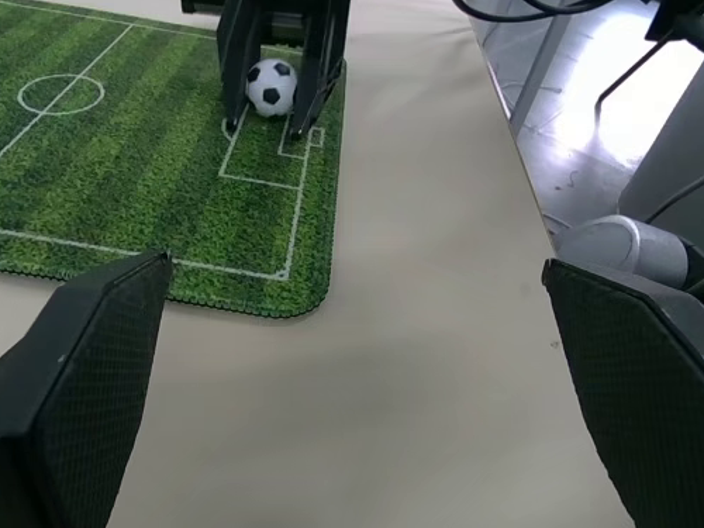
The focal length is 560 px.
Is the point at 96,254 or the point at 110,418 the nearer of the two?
the point at 110,418

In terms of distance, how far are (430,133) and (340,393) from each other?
15.3 cm

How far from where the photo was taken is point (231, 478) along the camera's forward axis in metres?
0.118

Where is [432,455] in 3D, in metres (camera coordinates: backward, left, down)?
(-0.132, -0.019, 0.045)

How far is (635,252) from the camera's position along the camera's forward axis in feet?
1.383

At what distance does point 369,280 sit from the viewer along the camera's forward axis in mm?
172

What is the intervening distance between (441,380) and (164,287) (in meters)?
0.082

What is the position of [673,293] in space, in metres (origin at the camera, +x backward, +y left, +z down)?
(-0.081, -0.045, 0.004)

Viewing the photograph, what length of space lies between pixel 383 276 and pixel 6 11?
243mm

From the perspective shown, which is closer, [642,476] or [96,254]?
[642,476]

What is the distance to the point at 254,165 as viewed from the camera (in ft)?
0.659

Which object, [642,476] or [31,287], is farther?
[31,287]

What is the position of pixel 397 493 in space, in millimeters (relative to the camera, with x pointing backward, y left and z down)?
(-124, -10, 50)

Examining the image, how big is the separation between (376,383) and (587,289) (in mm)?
67

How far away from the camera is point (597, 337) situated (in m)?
0.088

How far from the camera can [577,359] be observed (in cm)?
9.5

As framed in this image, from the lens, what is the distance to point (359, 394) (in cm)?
14.1

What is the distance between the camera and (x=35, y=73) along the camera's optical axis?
0.222m

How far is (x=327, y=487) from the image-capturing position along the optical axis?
121 mm

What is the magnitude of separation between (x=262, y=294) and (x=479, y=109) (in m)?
0.184

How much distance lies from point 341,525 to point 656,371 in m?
0.072

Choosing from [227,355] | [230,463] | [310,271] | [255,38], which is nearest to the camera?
[230,463]

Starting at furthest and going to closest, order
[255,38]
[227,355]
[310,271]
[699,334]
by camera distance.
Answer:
[255,38] > [310,271] > [227,355] > [699,334]
